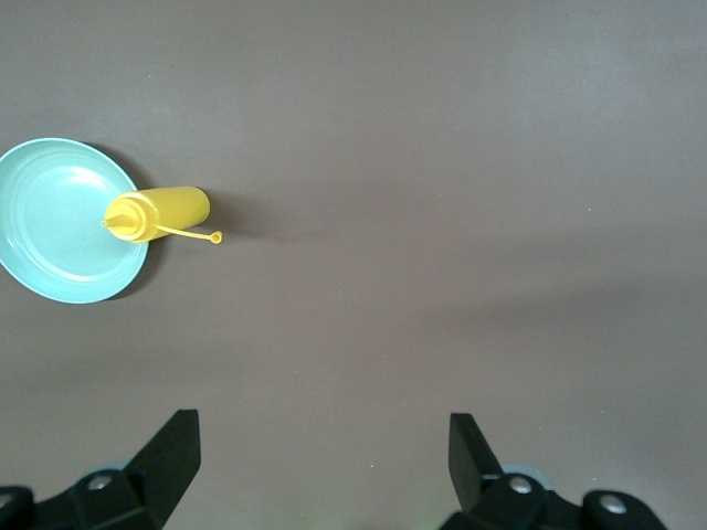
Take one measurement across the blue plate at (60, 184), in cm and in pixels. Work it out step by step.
Physical size ≈ 19.7 cm
Opposite edges: (74, 140), (74, 303)
Apparent size = 303 - 140 = 163 px
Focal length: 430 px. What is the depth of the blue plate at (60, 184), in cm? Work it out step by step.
Depth = focal length × physical size / apparent size = 430 × 19.7 / 163 = 52.0 cm
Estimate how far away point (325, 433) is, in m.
0.595
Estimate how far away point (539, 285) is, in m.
0.541
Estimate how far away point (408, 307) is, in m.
0.550
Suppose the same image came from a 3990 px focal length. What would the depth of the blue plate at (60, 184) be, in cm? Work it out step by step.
Depth = focal length × physical size / apparent size = 3990 × 19.7 / 163 = 482.2 cm
